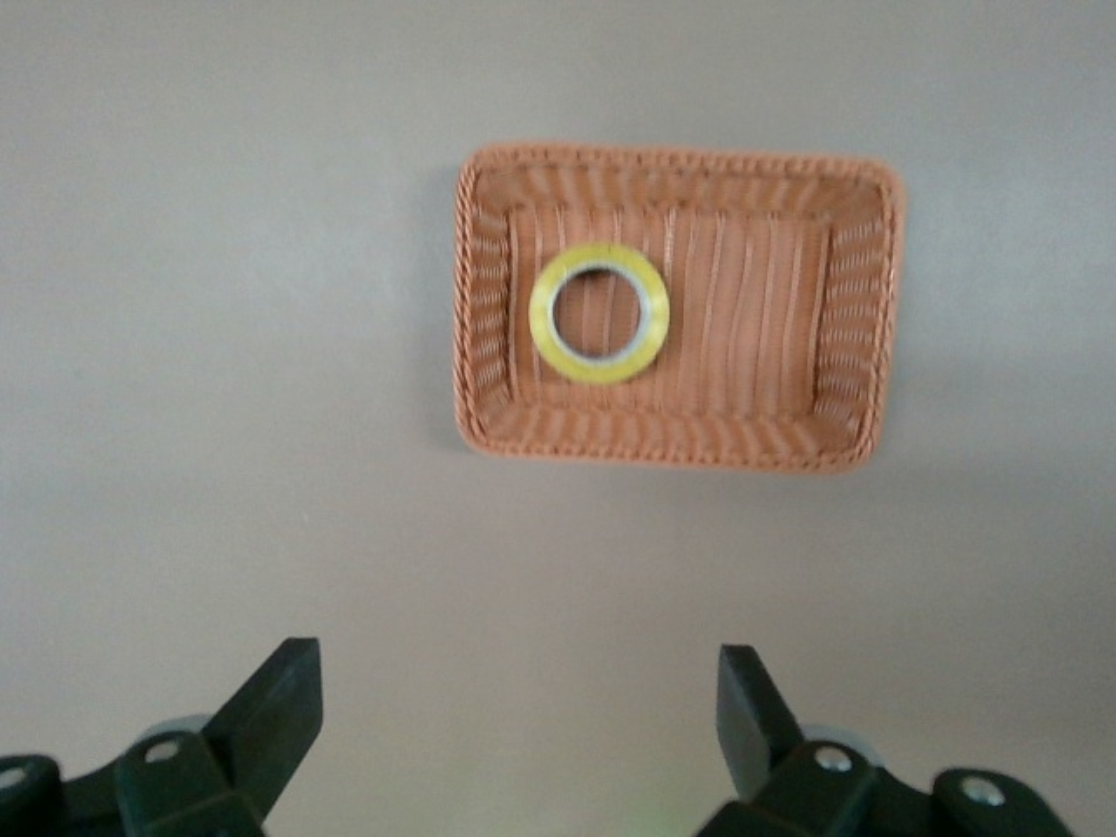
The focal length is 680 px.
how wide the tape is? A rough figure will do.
0.12 m

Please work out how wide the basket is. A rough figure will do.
0.34 m

